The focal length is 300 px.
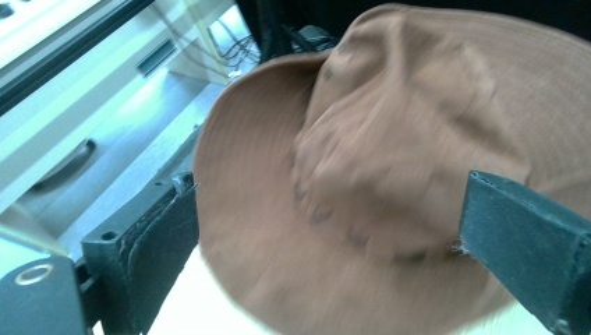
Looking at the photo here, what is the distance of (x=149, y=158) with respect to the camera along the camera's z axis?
1.578 meters

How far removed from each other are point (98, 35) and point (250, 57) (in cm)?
94.1

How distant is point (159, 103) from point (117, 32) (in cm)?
68.3

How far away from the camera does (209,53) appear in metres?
1.605

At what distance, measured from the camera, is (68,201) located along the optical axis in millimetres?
1529

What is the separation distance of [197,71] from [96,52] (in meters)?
0.696

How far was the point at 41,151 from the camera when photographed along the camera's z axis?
1178mm

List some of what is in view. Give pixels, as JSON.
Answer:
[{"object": "hat", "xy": [389, 152]}]

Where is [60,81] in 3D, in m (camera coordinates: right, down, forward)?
(-0.870, -0.319, 1.110)

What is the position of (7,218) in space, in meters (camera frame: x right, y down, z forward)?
(-1.231, 0.216, 1.284)

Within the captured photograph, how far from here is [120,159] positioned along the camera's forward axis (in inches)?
64.08

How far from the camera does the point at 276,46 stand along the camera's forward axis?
1.459 metres

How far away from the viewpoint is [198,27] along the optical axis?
1.484m

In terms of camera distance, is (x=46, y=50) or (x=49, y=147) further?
(x=49, y=147)

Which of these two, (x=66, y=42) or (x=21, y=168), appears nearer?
(x=66, y=42)

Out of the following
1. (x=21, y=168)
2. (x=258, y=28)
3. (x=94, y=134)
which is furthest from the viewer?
(x=94, y=134)

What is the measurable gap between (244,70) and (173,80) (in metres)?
0.532

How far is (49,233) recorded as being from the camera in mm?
1435
